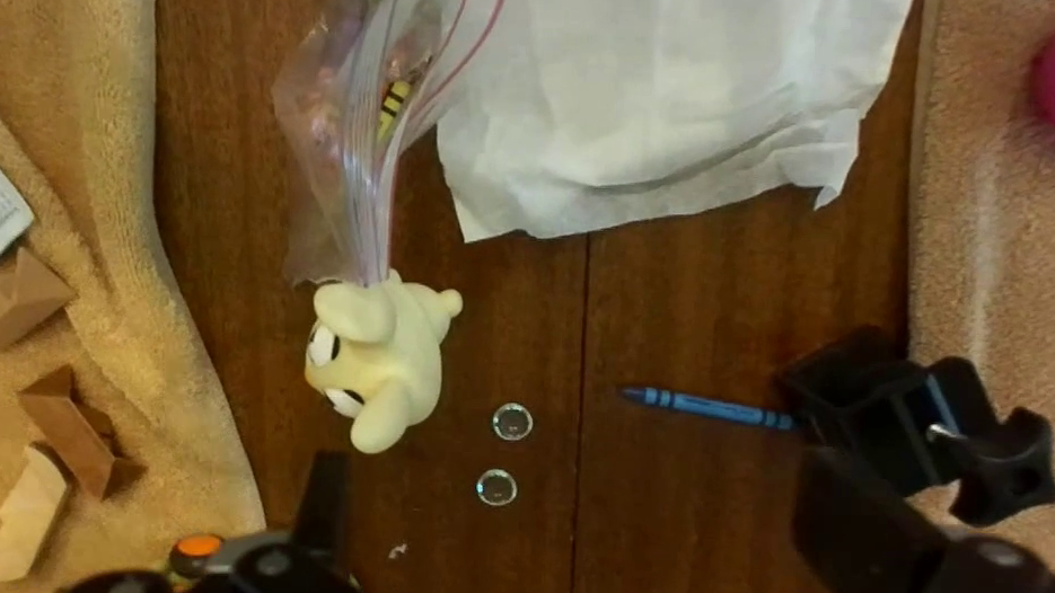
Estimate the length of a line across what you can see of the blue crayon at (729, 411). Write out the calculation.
Real size ≈ 8.4 cm
Edge pixels: (622, 391), (797, 425)
Size in pixels = √((797 - 622)² + (425 - 391)²) = 178 px
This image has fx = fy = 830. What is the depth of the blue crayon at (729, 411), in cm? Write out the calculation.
Depth = focal length · real size / size in pixels = 830 · 8.4 / 178 = 39.2 cm
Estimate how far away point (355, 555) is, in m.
0.420
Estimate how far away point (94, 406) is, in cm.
38.9
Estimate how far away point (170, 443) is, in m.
0.384
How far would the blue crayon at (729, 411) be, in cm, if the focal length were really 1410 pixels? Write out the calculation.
Depth = focal length · real size / size in pixels = 1410 · 8.4 / 178 = 66.5 cm
